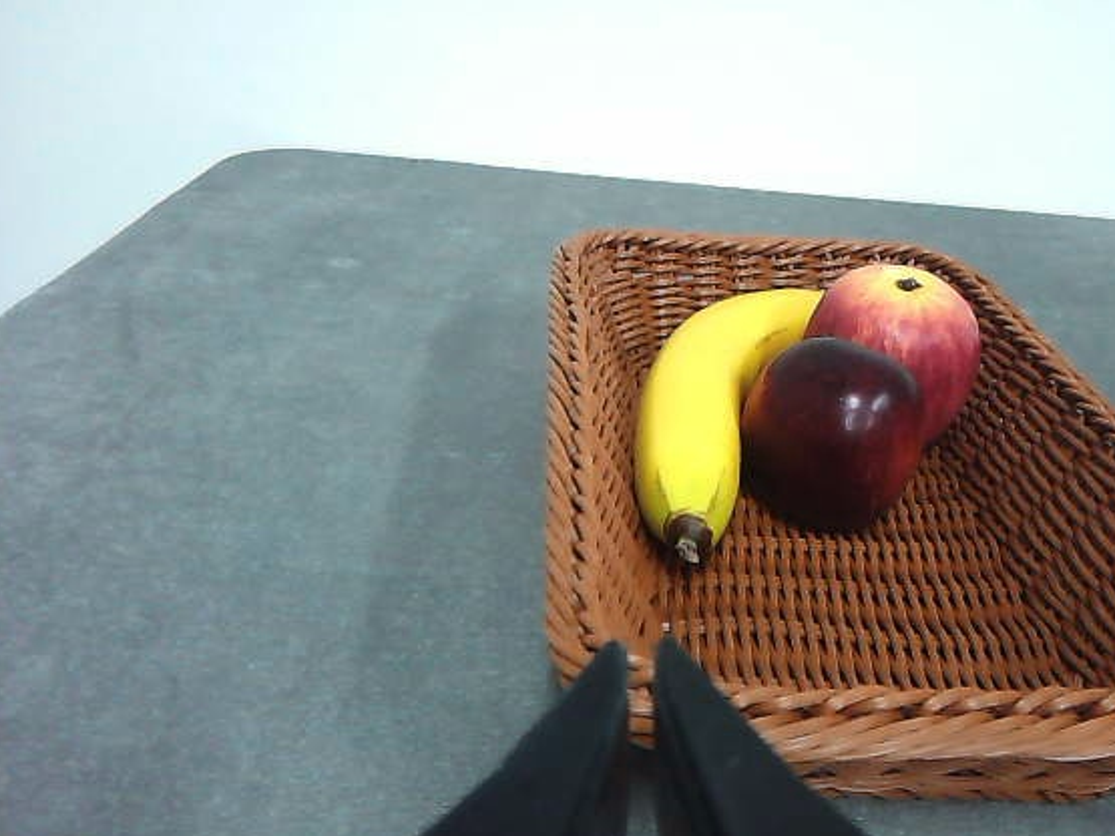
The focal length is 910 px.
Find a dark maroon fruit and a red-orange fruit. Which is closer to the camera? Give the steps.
Dark maroon fruit: pixel (832, 431), depth ~ 30.6 cm
Red-orange fruit: pixel (905, 326), depth ~ 34.5 cm
Depths: 30.6 < 34.5
Answer: dark maroon fruit
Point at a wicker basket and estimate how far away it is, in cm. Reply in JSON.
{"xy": [585, 547], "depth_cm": 23.3}
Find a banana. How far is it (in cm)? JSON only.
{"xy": [700, 406], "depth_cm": 32.1}
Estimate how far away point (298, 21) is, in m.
0.659
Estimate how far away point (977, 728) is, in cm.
19.9
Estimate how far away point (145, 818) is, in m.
0.229
